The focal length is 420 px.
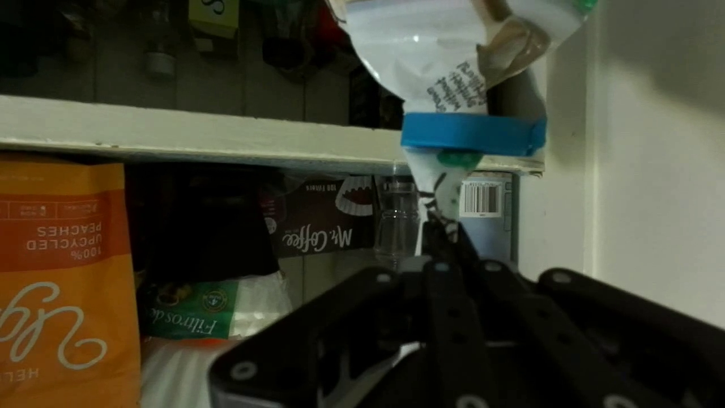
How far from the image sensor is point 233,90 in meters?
0.510

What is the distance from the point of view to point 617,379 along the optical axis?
0.074 meters

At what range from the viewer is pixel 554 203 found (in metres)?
0.350

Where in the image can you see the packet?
[419,56]

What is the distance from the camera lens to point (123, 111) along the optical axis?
0.211m

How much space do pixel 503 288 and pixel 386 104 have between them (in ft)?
1.301

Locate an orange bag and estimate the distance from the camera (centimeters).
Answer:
(63, 283), 24.6 centimeters

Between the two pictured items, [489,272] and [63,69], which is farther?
[63,69]

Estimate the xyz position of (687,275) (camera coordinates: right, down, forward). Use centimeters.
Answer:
(19.2, 4.1, 24.9)

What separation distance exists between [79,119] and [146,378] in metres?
0.183

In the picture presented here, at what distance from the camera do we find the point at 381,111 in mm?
496

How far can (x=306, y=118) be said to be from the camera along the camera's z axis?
54.9cm

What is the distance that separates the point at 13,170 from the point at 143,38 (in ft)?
0.957

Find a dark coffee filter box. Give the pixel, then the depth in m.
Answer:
(323, 219), 0.439 m

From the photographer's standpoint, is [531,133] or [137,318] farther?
[137,318]

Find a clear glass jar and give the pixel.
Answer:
(397,221)

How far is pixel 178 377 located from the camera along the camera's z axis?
29.2 cm

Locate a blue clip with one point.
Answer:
[473,134]

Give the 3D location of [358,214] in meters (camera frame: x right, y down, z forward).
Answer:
(-0.008, 0.010, 0.464)

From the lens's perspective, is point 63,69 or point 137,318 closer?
point 137,318

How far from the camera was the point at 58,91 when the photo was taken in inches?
17.65

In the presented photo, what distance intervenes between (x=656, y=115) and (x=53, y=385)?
0.415 metres
